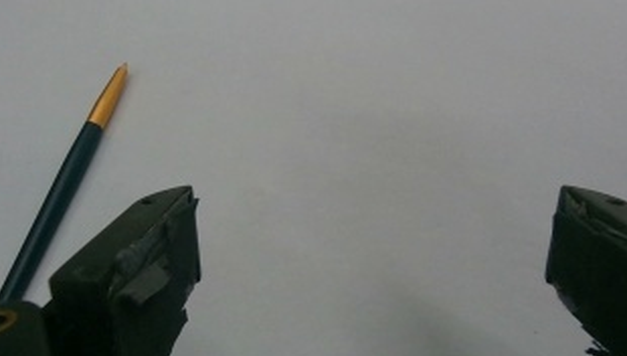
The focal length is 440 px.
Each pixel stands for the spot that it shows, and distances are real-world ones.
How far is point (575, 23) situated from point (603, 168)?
0.088 m

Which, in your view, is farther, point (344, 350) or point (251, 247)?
point (251, 247)

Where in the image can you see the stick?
[63,191]

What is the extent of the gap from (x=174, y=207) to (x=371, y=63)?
13.9 centimetres

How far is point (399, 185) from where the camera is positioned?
6.46 inches

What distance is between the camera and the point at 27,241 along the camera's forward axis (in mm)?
158

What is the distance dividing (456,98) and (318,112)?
5.9 centimetres

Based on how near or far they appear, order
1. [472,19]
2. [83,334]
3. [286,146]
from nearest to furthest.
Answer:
1. [83,334]
2. [286,146]
3. [472,19]

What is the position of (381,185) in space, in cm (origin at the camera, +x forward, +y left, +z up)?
(16.5, -2.6, -0.3)

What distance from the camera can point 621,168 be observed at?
6.24 inches

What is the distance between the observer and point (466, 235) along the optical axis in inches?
5.89

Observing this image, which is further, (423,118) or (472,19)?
(472,19)

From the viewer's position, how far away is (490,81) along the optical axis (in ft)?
0.625

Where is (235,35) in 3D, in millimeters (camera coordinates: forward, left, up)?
(225, 39, 72)

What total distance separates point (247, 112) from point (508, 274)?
0.122 metres

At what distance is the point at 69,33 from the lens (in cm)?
24.0

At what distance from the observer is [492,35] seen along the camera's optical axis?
8.18 inches

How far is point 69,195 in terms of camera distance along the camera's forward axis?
17.3 cm
